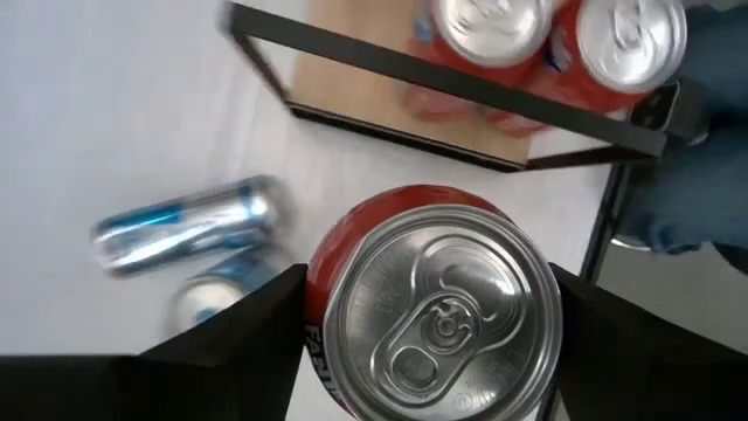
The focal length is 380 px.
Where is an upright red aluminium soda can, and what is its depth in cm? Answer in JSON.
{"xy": [430, 306], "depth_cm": 8.7}
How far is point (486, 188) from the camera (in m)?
0.354
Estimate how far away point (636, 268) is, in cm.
37.4
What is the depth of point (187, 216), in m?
0.287
